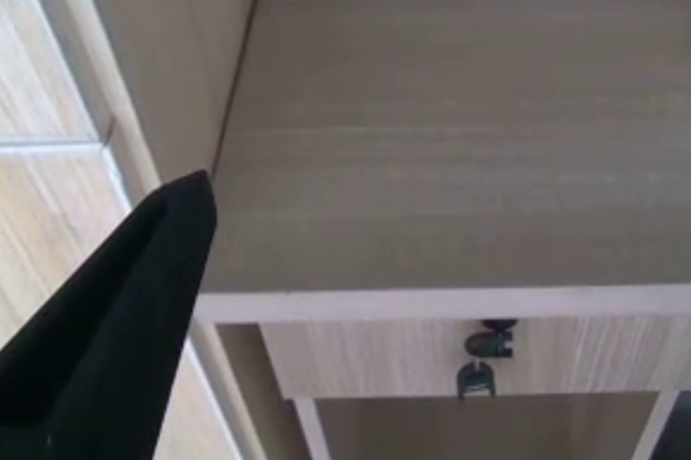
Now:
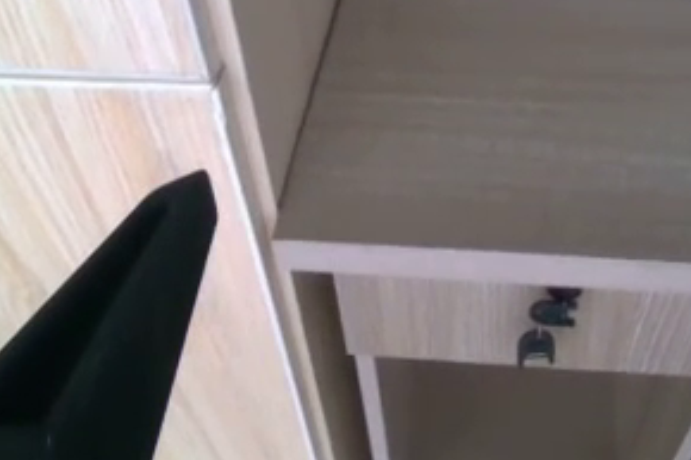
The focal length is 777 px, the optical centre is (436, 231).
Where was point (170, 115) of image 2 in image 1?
[59, 177]
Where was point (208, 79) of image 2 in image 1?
[97, 138]
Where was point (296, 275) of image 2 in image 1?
[221, 327]
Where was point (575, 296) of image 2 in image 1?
[510, 327]
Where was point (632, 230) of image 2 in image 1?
[563, 254]
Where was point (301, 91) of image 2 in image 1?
[210, 132]
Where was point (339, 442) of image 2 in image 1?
out of view
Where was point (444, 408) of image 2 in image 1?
[397, 430]
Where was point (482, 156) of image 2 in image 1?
[405, 187]
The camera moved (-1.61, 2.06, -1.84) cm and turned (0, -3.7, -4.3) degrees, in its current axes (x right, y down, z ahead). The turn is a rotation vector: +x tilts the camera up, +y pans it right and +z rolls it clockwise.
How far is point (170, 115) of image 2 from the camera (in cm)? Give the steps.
In image 1: (59, 177)
Lens distortion: small
Without the rotation = (59, 177) rotated by (0, 3.7, 4.3) degrees = (124, 153)
Parallax in x = 124 - 170 = -46 px
Pixels from centre = 124 - 436 = -312 px
Depth = (focal length · move right - pixels from centre · move ahead) / parallax = (777 · (-1.61) - (-312) · (-1.84)) / (-46) = (-1250.97 - 574.08) / (-46) = -1825.05 / (-46) = 39.7 cm
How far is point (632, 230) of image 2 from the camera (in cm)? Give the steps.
In image 1: (563, 254)
Lens distortion: small
Without the rotation = (563, 254) rotated by (0, 3.7, 4.3) degrees = (613, 266)
Parallax in y = 266 - 230 = 36 px
Pixels from centre = 266 - 231 = 35 px
Depth = (focal length · move down - pixels from centre · move ahead) / parallax = (777 · 2.06 - 35 · (-1.84)) / 36 = (1600.62 - (-64.4)) / 36 = 1665.02 / 36 = 46.3 cm
